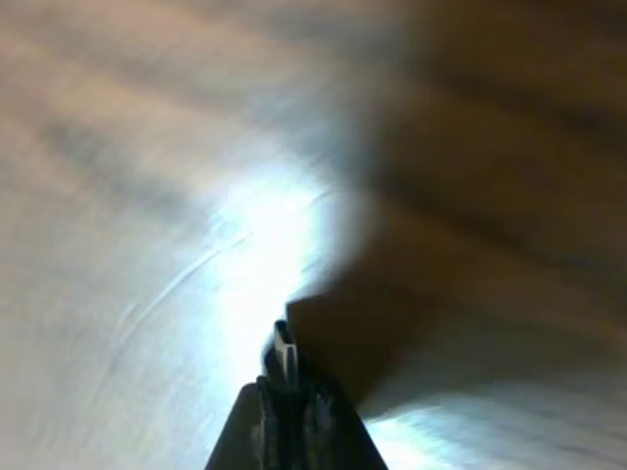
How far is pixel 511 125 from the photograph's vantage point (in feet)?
0.24

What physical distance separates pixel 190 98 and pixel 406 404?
0.06m

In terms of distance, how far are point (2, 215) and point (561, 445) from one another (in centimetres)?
10.8

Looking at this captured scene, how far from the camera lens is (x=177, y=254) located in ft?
0.31

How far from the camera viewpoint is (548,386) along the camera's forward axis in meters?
0.09

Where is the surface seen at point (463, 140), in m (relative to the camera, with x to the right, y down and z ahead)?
(0.020, -0.013, 0.074)

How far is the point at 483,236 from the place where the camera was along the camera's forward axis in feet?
0.26

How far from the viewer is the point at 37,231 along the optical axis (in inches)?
3.94

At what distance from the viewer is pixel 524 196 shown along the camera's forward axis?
0.07m

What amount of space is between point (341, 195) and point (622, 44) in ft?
0.13

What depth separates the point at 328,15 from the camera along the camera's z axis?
0.07m

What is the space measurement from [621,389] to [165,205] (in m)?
0.08

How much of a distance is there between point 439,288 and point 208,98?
0.149 feet

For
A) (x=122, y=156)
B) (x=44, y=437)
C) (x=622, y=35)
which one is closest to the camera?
(x=622, y=35)

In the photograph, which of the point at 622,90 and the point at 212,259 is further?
the point at 212,259

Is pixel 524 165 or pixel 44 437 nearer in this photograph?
pixel 524 165

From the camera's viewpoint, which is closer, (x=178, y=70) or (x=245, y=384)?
(x=178, y=70)

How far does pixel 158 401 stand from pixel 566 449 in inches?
2.96

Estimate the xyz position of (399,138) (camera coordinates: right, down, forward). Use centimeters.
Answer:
(1.2, -1.3, 7.6)

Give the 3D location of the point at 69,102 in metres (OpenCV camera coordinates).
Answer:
(-0.041, -0.022, 0.087)

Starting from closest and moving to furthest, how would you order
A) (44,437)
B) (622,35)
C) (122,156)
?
(622,35) → (122,156) → (44,437)

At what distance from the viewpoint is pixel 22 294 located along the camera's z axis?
10.8cm

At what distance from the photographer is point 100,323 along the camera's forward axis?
4.15 inches
